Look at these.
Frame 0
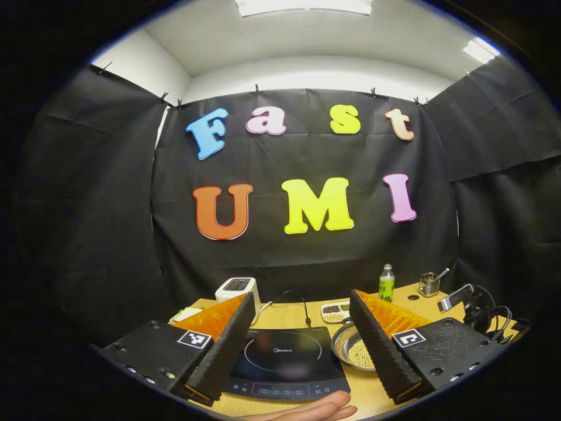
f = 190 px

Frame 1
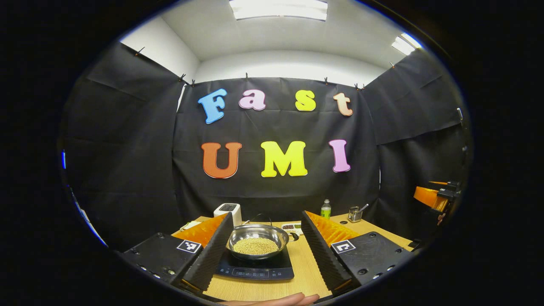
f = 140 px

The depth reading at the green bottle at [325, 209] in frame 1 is 638 millimetres.
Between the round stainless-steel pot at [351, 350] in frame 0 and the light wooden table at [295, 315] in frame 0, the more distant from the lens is the light wooden table.
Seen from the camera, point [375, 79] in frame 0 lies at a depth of 904 millimetres.
